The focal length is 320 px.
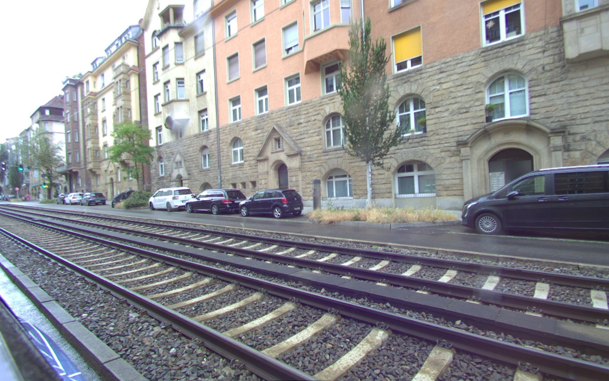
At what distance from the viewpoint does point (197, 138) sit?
2842cm

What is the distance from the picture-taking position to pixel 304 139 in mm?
20292

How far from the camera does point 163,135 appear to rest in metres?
32.7

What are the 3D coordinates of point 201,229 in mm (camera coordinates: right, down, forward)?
(-3807, 1508, 12265)

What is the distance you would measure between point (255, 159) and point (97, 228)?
36.6 feet

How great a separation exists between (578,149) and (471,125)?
3764 mm

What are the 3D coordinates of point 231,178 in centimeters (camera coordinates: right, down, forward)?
(-544, -84, 2532)

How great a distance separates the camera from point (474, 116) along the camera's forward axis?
13.9m

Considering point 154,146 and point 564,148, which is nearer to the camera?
point 564,148

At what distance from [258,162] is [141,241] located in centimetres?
1408

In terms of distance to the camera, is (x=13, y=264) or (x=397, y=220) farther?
(x=397, y=220)

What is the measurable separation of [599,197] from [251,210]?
13472 mm

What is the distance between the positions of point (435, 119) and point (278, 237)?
9995 millimetres

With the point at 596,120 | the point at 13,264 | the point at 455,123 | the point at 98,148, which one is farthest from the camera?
the point at 98,148

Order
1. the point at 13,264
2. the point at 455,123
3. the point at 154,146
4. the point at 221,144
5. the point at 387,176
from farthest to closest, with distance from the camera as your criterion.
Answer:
the point at 154,146
the point at 221,144
the point at 387,176
the point at 455,123
the point at 13,264

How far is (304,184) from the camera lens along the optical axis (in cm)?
2035

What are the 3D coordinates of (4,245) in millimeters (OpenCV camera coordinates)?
(-9042, 1661, 9694)

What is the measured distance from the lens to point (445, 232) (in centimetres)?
1006

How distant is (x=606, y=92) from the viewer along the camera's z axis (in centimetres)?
1119

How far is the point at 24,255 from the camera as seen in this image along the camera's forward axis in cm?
809

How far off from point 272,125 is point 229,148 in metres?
5.57

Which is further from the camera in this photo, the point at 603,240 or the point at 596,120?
the point at 596,120

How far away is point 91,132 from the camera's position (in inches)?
1768
